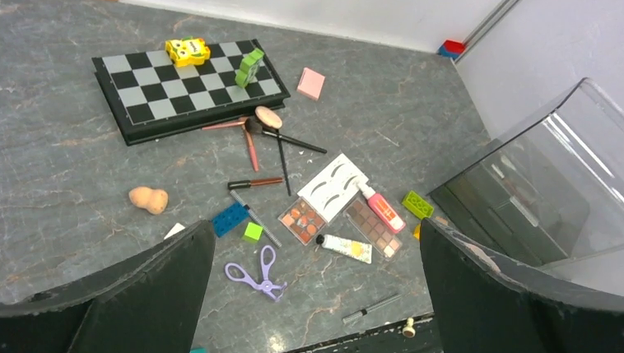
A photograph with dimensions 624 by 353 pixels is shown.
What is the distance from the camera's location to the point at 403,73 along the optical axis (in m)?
0.975

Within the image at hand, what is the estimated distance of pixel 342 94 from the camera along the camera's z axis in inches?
33.25

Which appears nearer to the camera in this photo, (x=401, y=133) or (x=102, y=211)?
(x=102, y=211)

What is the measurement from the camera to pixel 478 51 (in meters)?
1.079

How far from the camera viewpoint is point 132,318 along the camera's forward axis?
8.2cm

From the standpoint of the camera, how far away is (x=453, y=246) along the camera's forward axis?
110 millimetres

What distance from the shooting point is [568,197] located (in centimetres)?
59.5

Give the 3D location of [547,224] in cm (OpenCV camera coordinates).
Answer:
(43.5, 8.8, 64.0)

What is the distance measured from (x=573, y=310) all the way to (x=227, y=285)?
54.3 centimetres

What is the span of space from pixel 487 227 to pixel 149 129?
67.5 centimetres

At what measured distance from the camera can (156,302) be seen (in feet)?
0.311

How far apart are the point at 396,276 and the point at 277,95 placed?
42.2cm

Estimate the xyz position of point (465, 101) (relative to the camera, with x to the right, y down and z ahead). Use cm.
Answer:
(45.1, -22.0, 103.2)

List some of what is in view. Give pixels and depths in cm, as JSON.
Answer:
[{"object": "curler", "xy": [267, 285], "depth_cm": 55.7}]

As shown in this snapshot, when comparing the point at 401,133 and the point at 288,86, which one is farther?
the point at 401,133

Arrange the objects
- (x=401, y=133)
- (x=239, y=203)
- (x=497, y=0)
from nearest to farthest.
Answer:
1. (x=239, y=203)
2. (x=401, y=133)
3. (x=497, y=0)

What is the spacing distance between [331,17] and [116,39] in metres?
0.504

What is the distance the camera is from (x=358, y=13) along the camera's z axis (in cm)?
91.8
